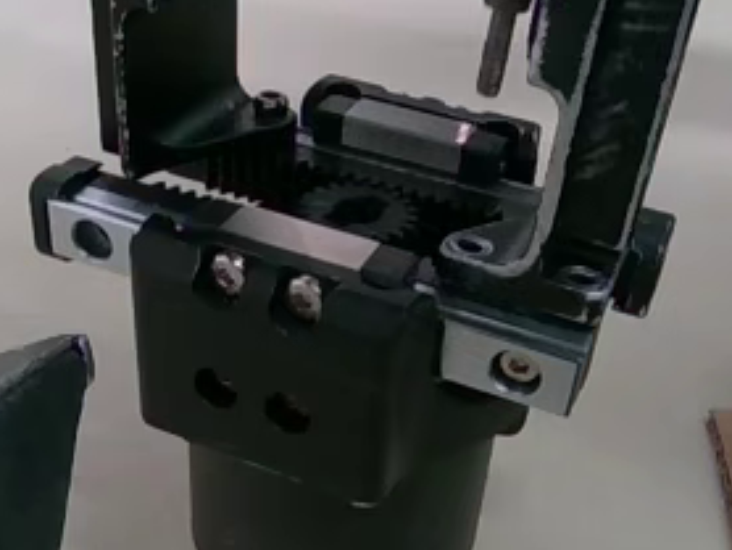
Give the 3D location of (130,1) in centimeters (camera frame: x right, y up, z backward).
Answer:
(-2.8, 3.2, -12.2)

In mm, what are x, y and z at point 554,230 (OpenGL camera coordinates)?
(21, 5, -116)

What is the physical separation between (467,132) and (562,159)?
0.04 m

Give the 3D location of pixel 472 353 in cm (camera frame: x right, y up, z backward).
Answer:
(1.2, -0.9, -11.8)

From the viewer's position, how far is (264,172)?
15.0 cm

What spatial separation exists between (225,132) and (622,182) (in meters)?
0.06

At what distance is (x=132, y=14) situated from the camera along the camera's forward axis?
0.12m

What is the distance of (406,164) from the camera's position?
15.1cm

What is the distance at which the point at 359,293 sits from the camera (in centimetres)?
11.2

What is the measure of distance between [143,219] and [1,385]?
0.05 m

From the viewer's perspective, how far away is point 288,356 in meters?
0.12

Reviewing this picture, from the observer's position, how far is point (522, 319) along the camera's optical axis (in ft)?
0.38

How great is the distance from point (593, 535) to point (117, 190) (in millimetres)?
98

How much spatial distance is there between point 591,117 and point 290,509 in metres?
0.07

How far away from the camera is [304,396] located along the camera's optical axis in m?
0.12

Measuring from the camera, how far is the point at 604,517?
0.589 feet

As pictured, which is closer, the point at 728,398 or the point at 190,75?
the point at 190,75

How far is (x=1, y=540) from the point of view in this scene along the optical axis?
0.08 m
